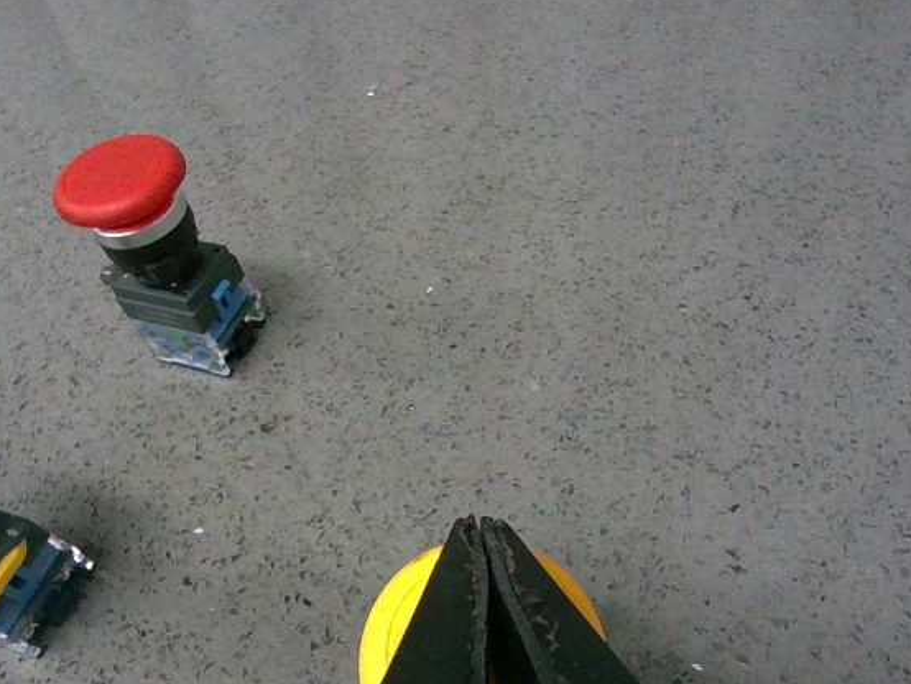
The camera sees the red button at a depth of 7.2 inches.
To fit around the red button, the fingers should spread 1.4 inches.
